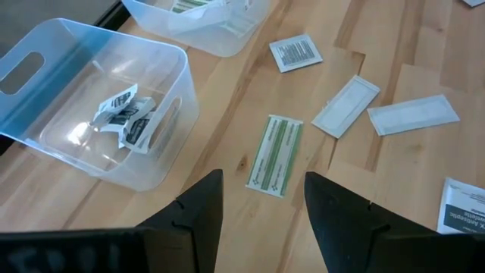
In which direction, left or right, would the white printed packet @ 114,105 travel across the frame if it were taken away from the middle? Left.
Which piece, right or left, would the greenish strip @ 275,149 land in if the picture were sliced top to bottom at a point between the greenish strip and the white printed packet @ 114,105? Right.
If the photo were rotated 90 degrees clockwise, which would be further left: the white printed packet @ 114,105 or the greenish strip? The greenish strip.
